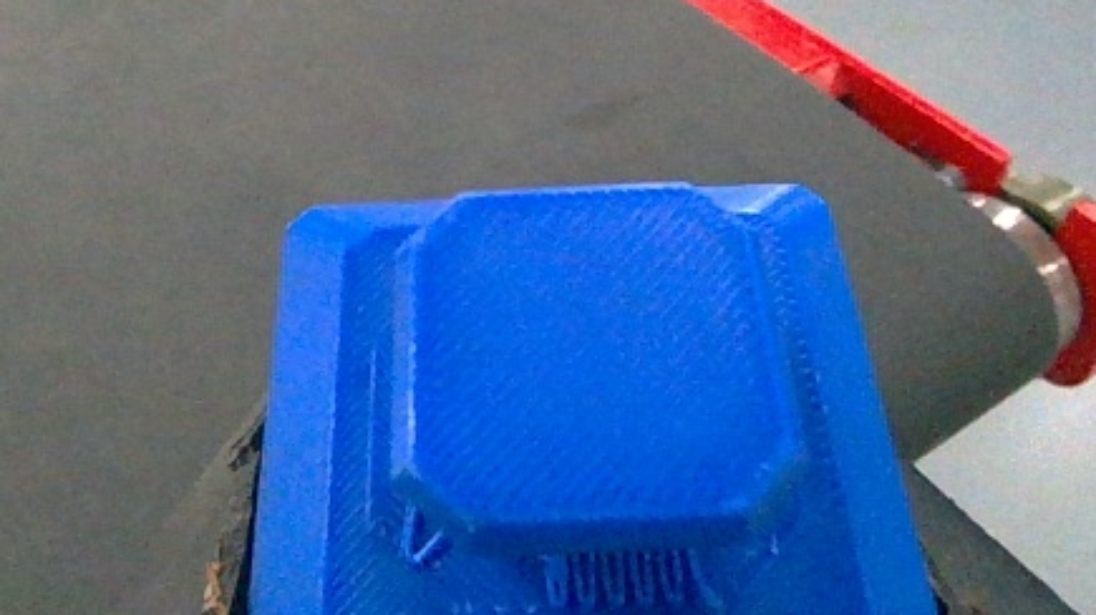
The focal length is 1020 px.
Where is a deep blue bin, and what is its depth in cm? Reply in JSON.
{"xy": [585, 533], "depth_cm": 6.0}
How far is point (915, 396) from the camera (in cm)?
39.3
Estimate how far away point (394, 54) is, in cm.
56.4
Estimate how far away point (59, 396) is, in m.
0.400
